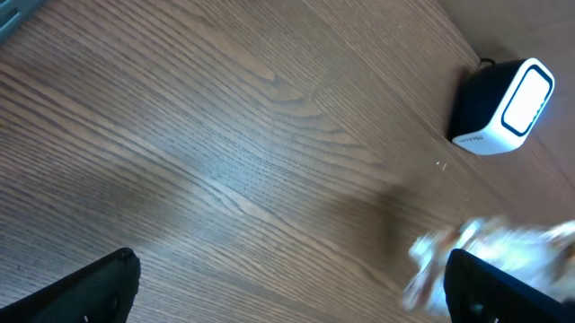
Edge to edge, the scanner spans 10.9 cm.
The distance between the lens and the scanner is 37.5 cm.
